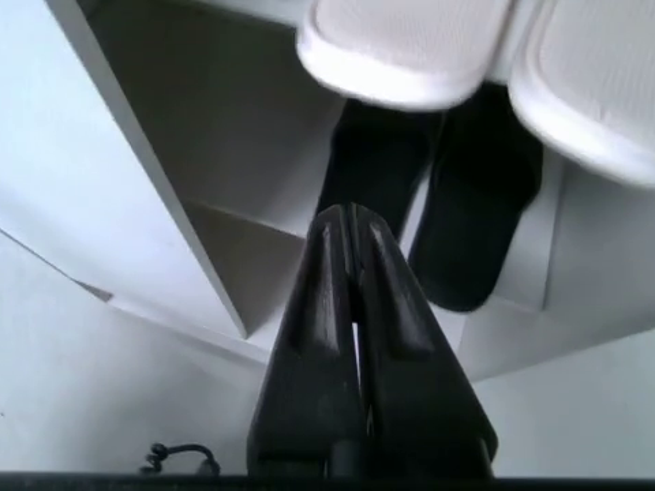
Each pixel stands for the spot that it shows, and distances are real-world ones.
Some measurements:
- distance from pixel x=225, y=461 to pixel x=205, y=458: 2.9 centimetres
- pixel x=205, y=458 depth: 61.7 centimetres
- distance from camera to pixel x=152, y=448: 61.6 centimetres
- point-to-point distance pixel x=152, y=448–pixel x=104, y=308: 23.5 centimetres
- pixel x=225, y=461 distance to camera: 62.1 centimetres
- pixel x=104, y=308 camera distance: 70.7 centimetres
